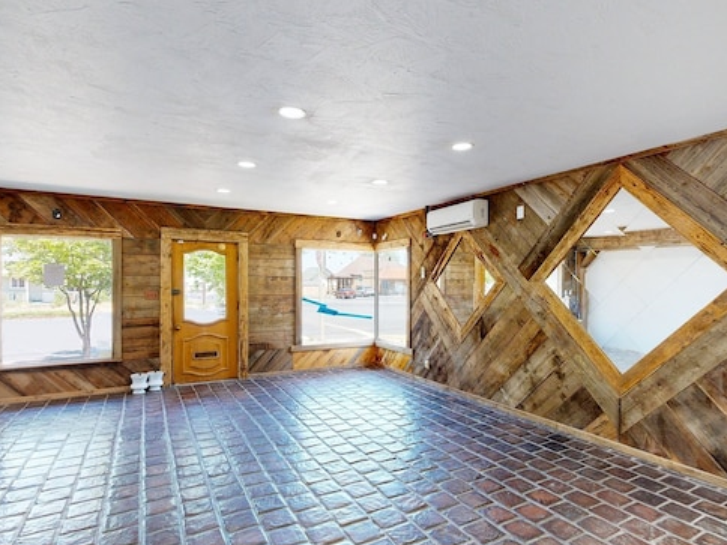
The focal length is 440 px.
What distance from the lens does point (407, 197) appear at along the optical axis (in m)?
5.51

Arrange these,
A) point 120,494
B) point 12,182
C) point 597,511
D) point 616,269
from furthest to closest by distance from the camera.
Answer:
point 12,182 > point 616,269 > point 120,494 > point 597,511

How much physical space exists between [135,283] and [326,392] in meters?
2.88

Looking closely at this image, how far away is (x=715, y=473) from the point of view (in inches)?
113

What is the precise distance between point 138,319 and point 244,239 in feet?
5.65

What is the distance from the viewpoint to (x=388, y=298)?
7.30 metres

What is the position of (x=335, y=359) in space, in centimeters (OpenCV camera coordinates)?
(-43, 144, 724)

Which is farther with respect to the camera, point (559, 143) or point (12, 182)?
point (12, 182)

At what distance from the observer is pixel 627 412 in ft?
11.4

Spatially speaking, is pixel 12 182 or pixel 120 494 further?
pixel 12 182

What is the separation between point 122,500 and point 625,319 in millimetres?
4143

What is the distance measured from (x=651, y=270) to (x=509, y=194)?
1.67 m

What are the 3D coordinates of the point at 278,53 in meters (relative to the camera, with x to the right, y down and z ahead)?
(-0.39, -1.02, 2.13)

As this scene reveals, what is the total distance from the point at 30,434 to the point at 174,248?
107 inches

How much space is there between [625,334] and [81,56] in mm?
4247

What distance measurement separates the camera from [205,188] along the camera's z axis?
17.2 ft

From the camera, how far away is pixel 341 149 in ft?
11.8

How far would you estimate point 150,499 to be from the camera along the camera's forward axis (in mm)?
2983

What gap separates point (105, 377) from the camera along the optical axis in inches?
231

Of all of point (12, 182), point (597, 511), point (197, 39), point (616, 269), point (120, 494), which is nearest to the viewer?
point (197, 39)

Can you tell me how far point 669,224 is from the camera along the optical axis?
325 centimetres

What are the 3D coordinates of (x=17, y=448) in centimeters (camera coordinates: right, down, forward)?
(-292, 150, 398)
